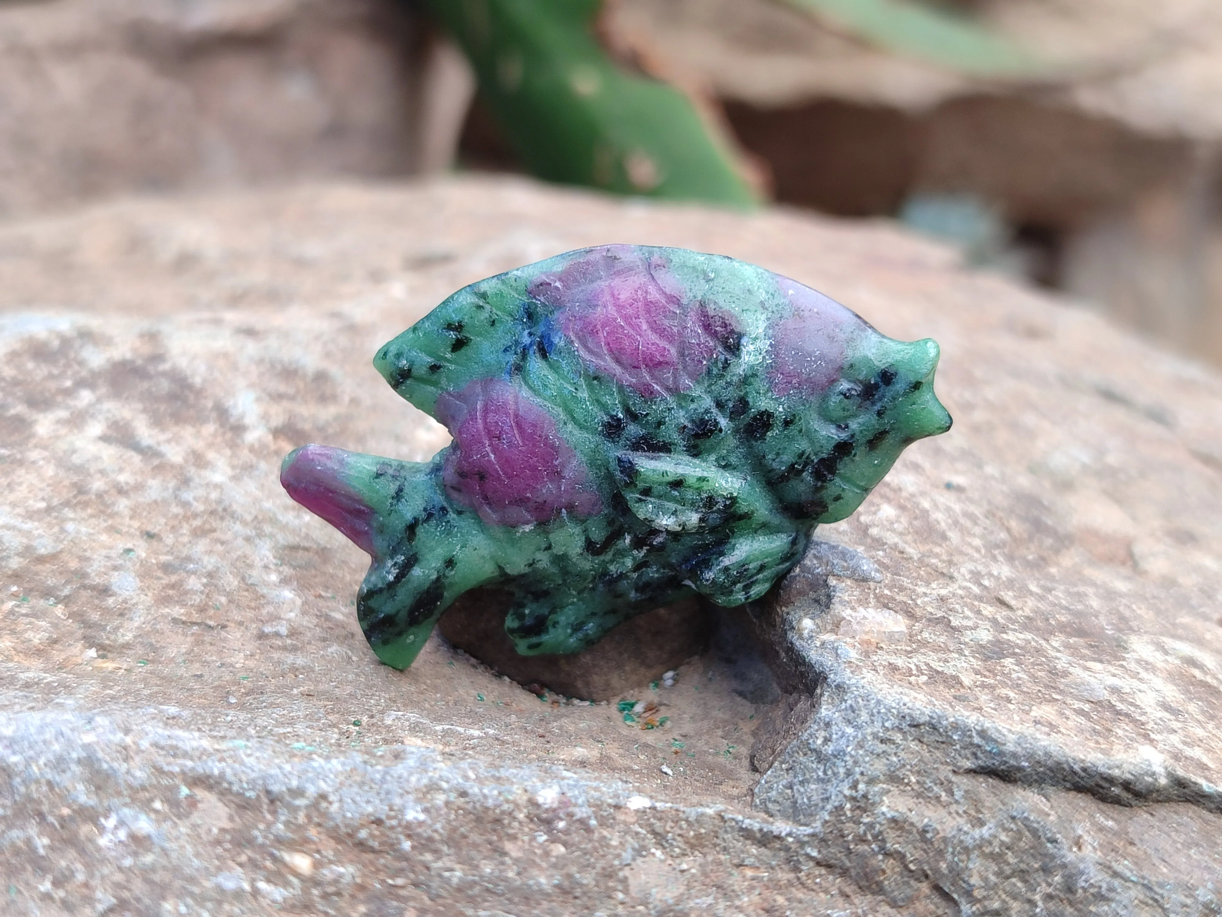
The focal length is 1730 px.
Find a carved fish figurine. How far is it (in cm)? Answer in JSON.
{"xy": [619, 442], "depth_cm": 13.0}
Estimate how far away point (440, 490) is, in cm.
13.3
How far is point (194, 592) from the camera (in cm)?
14.2
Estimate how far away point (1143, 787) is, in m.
0.126
